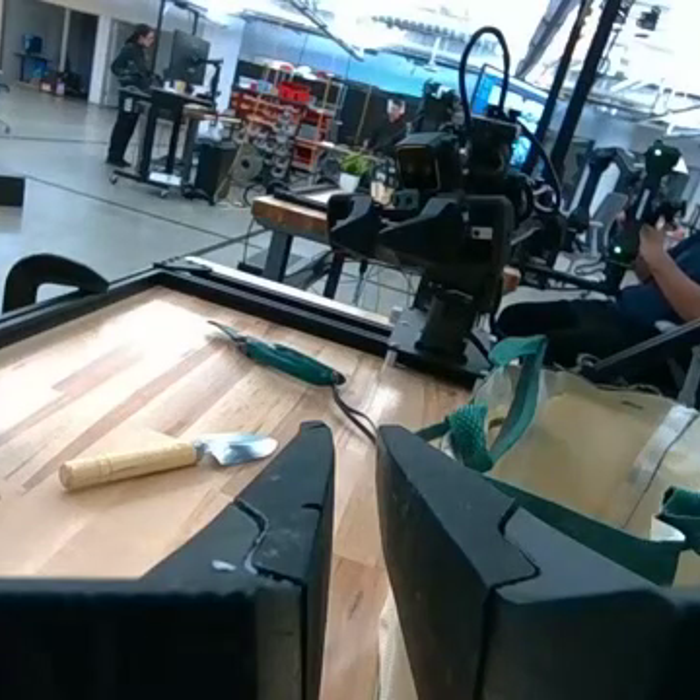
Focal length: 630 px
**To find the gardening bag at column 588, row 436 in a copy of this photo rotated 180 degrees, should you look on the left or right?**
left

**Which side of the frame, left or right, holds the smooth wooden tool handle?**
left

